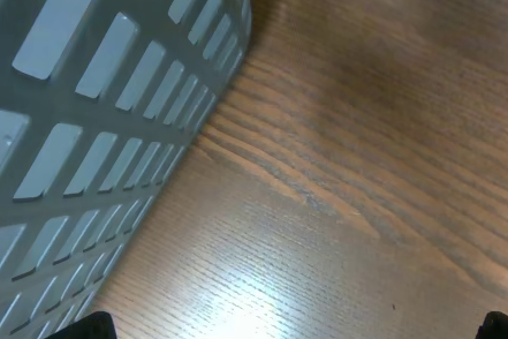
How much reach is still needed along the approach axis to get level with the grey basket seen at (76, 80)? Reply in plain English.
Only counting the approach direction, the grey basket seen at (76, 80) is forward of the fingertip plane by 1.4 inches.
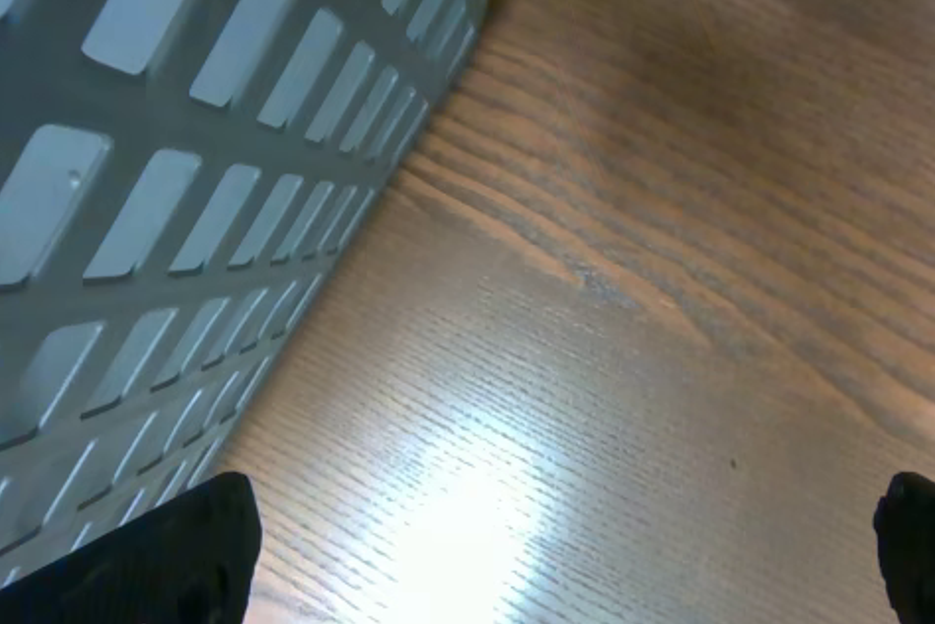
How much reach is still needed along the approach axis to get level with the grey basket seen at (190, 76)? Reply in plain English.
Only counting the approach direction, the grey basket seen at (190, 76) is forward of the fingertip plane by 1.4 inches.
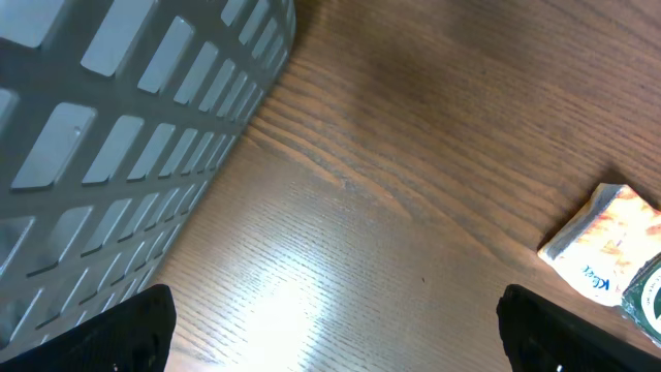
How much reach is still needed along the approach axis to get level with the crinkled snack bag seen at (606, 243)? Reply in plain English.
Only counting the approach direction, the crinkled snack bag seen at (606, 243) is forward of the fingertip plane by 4.8 inches.
